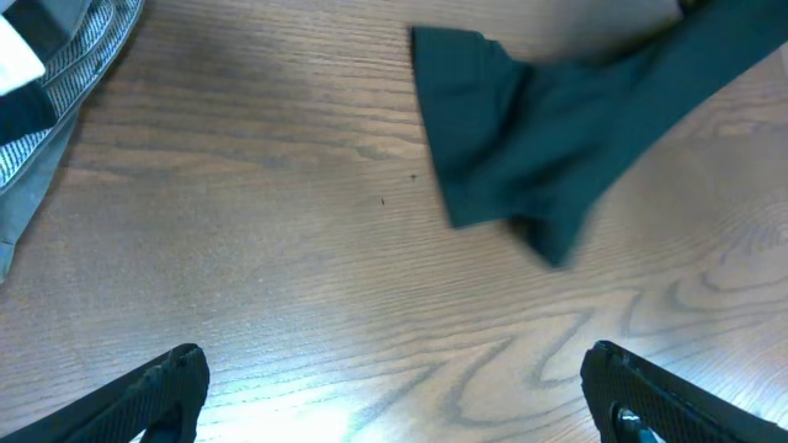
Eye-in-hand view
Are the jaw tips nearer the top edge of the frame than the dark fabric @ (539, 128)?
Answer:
no
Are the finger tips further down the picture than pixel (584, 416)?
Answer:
no
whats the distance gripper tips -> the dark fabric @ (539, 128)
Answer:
roughly 368 mm
